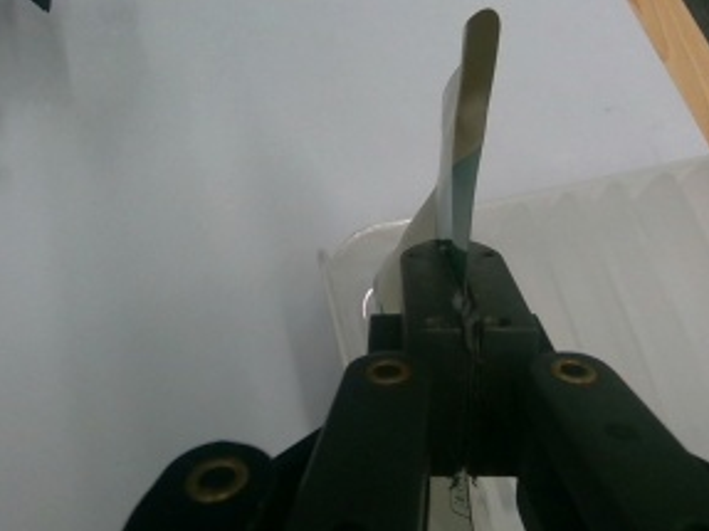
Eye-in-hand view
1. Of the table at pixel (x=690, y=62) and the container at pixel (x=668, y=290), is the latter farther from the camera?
Nope.
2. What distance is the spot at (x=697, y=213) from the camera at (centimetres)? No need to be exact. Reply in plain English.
From the lens, the spot at (x=697, y=213) is about 24 centimetres away.
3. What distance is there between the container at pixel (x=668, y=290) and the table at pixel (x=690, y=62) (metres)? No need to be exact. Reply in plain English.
As the crow flies, the container at pixel (x=668, y=290) to the table at pixel (x=690, y=62) is 0.22 metres.
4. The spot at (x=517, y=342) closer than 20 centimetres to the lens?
Yep.
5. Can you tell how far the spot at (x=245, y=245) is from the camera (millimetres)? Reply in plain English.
The spot at (x=245, y=245) lies at roughly 292 millimetres from the camera.
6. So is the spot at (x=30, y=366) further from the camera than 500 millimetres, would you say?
Nope.
